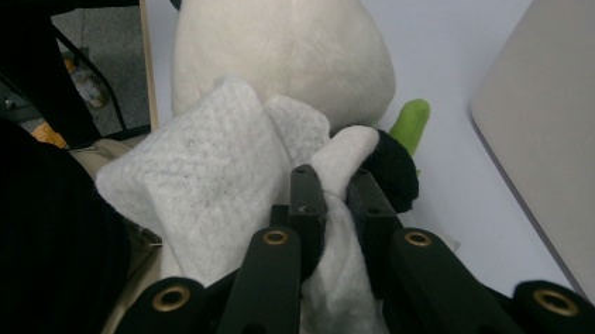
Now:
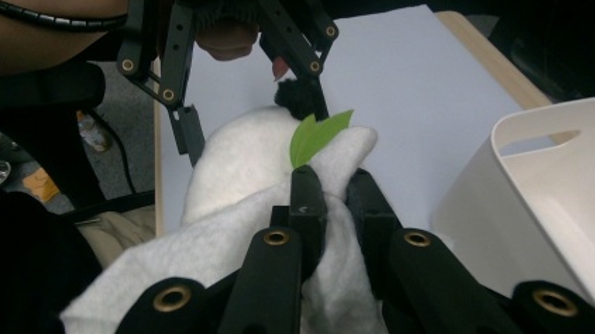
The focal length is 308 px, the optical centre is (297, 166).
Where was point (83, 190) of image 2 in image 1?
[78, 128]
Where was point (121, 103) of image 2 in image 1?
[114, 57]
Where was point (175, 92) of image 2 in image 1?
moved
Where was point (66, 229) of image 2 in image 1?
[57, 152]
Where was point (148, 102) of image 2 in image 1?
[142, 54]
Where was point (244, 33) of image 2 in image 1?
out of view
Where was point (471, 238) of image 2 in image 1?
[532, 103]
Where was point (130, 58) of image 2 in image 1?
moved
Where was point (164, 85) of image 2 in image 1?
moved
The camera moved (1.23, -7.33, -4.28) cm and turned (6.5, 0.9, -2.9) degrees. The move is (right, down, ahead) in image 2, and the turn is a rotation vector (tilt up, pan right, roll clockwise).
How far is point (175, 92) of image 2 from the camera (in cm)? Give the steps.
Match in image 1: it moved, so can't triangulate
Depth by eye ~ 15.0 cm
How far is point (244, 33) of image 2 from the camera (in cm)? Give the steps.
Match in image 1: out of view, so can't triangulate
Depth by eye ~ 18.8 cm
